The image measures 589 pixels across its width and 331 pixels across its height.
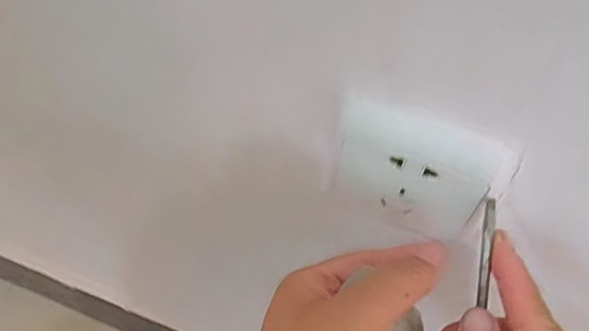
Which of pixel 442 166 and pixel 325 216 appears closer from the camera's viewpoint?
pixel 442 166

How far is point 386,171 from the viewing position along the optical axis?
0.266 m

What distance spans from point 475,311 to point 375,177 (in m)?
0.079

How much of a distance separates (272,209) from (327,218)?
0.041m

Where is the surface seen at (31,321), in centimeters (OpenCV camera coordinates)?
(-38.2, 22.8, 75.4)

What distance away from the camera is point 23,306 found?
761mm

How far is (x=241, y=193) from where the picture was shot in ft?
1.121

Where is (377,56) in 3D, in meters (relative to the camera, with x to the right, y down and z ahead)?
(0.037, -0.049, 0.238)

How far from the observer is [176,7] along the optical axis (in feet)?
2.763

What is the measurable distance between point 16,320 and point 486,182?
745 millimetres

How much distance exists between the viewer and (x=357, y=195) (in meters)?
0.288

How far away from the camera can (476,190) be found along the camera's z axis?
0.251m

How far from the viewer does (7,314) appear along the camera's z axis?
759mm

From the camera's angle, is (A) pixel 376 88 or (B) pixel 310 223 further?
(B) pixel 310 223

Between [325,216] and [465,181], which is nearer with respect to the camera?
[465,181]

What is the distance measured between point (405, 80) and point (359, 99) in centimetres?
2.3

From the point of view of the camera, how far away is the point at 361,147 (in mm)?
261

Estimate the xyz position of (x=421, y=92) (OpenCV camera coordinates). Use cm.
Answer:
(5.6, -3.2, 23.6)

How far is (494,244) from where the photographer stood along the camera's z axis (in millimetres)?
246

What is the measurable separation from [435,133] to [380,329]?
9.0cm
